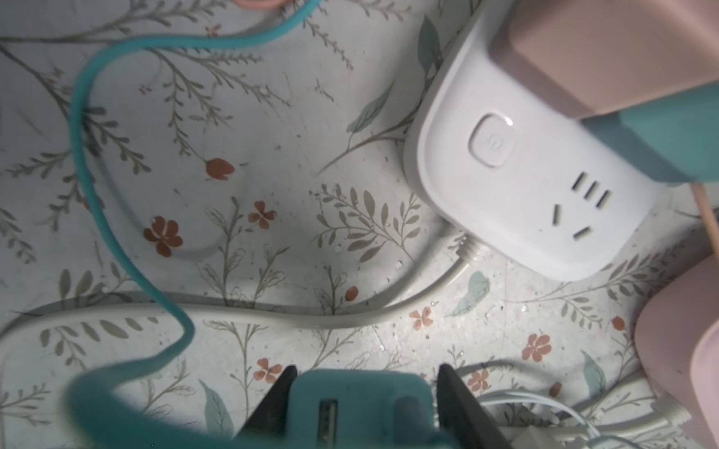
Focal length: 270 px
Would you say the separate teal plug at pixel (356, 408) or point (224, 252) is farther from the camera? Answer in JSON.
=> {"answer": "point (224, 252)"}
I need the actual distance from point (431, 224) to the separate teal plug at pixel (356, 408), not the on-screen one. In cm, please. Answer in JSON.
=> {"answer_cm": 8.5}
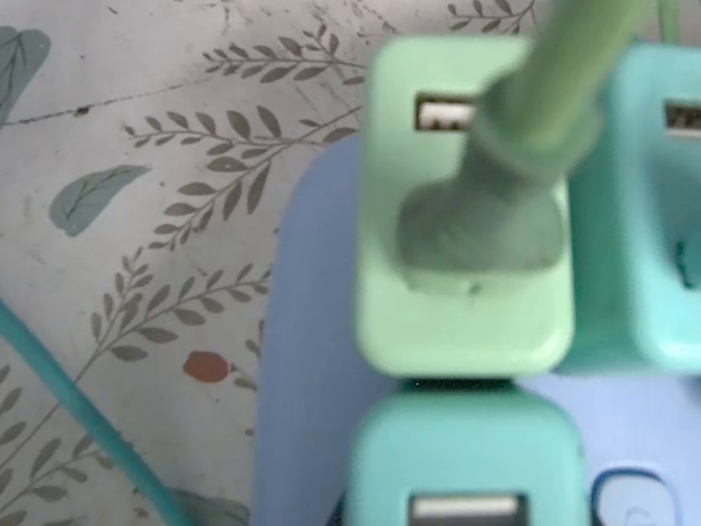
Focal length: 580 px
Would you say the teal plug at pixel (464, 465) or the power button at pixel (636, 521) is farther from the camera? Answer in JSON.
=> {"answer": "power button"}
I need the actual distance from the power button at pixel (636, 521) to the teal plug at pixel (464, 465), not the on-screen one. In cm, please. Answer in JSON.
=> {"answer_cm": 5.8}
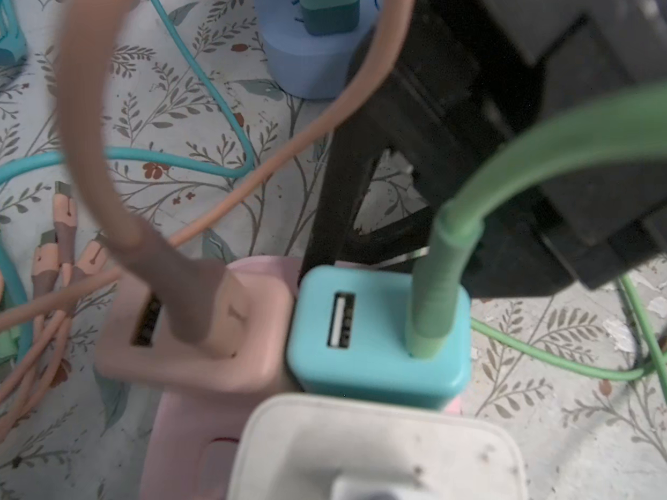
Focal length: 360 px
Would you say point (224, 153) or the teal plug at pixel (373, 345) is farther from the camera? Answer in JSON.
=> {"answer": "point (224, 153)"}
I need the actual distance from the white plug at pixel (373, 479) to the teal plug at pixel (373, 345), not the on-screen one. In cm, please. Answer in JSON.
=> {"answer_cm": 2.4}
